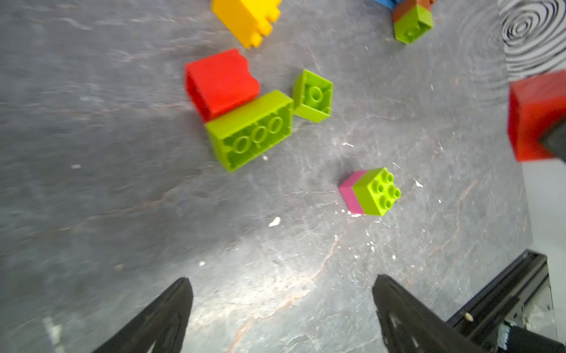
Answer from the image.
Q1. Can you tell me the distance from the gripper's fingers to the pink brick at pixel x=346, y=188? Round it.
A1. 13 centimeters away.

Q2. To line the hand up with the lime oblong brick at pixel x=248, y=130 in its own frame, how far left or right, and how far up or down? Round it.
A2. It's 2 centimeters to the left and 5 centimeters up in the gripper's frame.

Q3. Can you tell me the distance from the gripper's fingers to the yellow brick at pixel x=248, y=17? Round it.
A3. 17 centimeters away.

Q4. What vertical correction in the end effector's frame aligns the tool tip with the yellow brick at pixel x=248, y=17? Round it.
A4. For the arm to point straight at the yellow brick at pixel x=248, y=17, its up/down shift in the gripper's frame is 12 centimeters up.

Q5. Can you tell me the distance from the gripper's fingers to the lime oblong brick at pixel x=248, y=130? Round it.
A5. 10 centimeters away.

